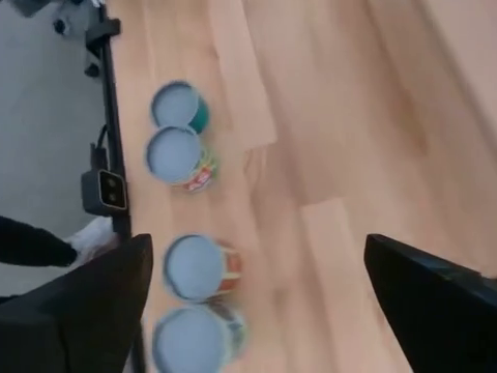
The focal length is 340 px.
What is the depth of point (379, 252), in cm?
9.9
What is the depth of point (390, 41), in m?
0.36
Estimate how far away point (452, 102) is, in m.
0.33
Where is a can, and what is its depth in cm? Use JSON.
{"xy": [178, 107], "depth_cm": 39.1}
